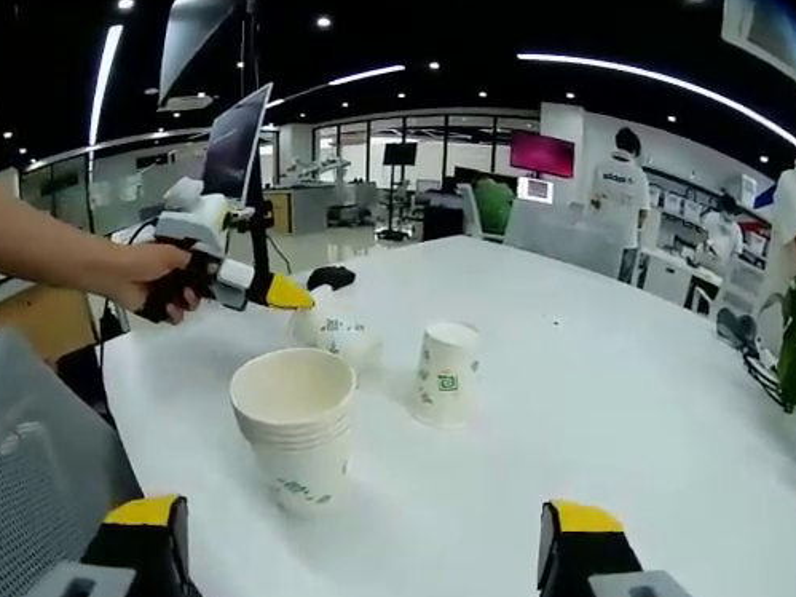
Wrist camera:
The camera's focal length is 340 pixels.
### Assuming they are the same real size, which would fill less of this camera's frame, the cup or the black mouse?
The black mouse.

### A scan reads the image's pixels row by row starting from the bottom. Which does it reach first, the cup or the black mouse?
The cup.

